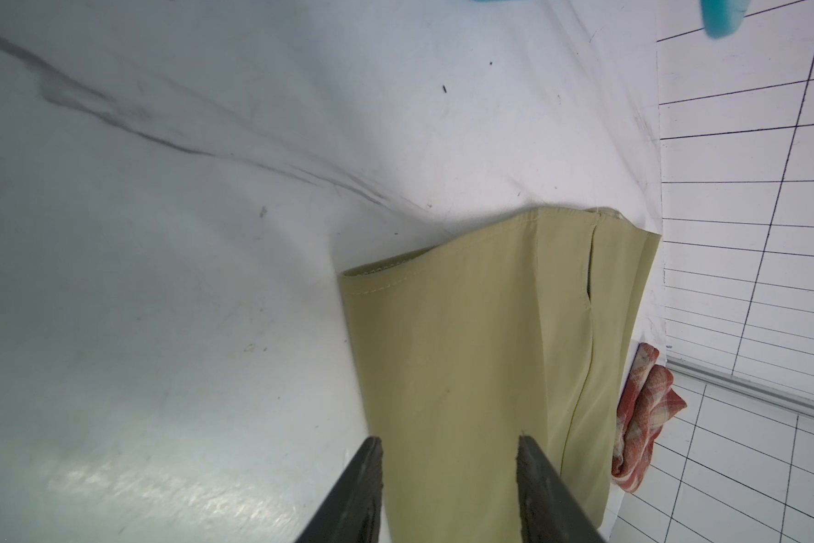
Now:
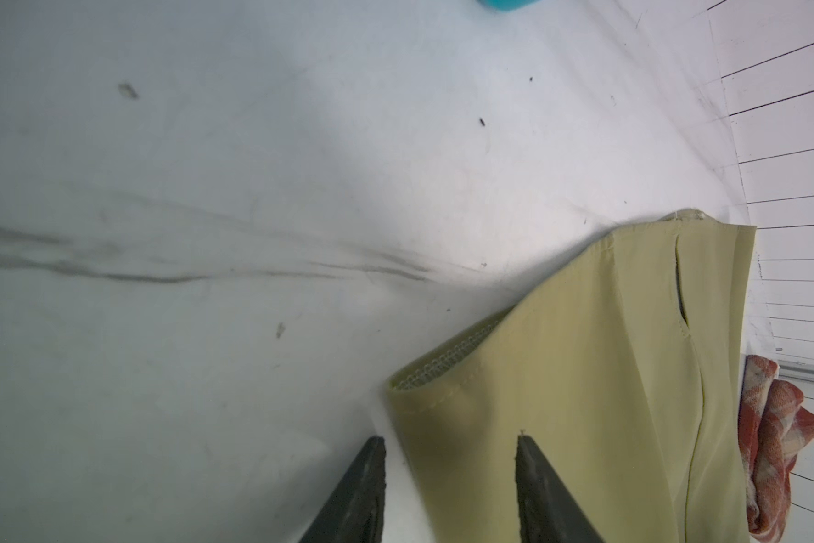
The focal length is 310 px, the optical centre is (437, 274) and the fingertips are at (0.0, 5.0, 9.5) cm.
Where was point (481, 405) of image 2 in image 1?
[411, 311]
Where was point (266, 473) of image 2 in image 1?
[240, 316]
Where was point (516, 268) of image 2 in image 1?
[456, 216]
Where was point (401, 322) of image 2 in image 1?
[357, 232]
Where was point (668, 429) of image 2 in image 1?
[557, 373]
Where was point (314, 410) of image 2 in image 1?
[282, 279]
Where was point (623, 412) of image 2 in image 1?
[522, 351]
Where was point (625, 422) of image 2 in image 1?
[523, 360]
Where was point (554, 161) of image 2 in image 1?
[500, 137]
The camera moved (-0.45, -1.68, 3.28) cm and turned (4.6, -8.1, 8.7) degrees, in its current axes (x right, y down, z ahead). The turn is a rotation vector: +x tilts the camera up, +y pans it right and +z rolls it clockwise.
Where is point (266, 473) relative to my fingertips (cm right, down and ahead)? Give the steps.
Match in image 1: (240, 316)
Lens distortion: small, but non-square pixels can throw off triangulation
Depth ≈ 8.0 cm
Right of the camera ≈ -4.4 cm
Down from the camera ≈ 4.8 cm
From the fingertips = (right, down, depth) - fingertips = (-4.4, 4.8, 8.0) - (0.0, 5.0, 9.5) = (-4.4, -0.2, -1.5) cm
Between the fingers? maybe
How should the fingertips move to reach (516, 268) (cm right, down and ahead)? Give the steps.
Match in image 1: (456, 216)
Lens distortion: small, but non-square pixels can throw off triangulation
Depth ≈ 13.7 cm
Right of the camera = (x - centre x) * depth / focal length = (516 - 437) * 13.7 / 310 = 3.5 cm
Down from the camera = (y - centre y) * depth / focal length = (268 - 274) * 13.7 / 310 = -0.3 cm
From the fingertips = (right, down, depth) - fingertips = (3.5, -0.3, 13.7) - (0.0, 5.0, 9.5) = (3.5, -5.3, 4.2) cm
Between the fingers? no
